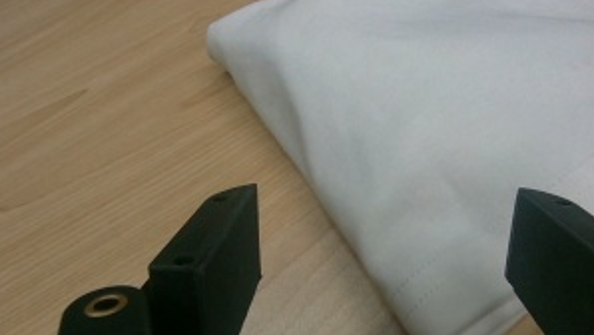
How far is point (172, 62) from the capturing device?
0.241 m

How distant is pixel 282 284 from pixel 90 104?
15.2 centimetres

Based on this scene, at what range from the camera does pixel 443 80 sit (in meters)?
0.140

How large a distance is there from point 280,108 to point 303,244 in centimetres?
5.3

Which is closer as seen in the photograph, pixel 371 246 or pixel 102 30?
pixel 371 246

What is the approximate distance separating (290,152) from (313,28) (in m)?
0.048

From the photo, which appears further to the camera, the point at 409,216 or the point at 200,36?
the point at 200,36

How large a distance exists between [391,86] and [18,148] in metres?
0.188

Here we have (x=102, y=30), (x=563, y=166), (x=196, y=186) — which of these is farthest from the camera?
(x=102, y=30)

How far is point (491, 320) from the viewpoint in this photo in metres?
0.103

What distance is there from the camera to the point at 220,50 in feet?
0.647

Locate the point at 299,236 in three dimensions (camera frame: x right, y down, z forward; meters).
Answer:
(0.001, 0.025, 0.157)

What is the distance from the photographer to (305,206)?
0.539ft

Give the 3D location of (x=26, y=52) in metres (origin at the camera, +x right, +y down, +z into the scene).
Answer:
(-0.163, -0.069, 0.283)

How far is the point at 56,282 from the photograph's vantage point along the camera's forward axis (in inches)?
6.78

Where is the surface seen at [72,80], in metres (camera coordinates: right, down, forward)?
(-0.122, -0.047, 0.253)

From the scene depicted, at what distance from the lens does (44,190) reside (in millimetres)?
205

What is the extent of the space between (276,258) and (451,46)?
9.6 cm

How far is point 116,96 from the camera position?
0.769 feet

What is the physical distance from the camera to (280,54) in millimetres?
166

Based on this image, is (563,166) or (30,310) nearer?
(563,166)

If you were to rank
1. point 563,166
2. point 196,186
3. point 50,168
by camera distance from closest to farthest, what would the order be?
point 563,166
point 196,186
point 50,168
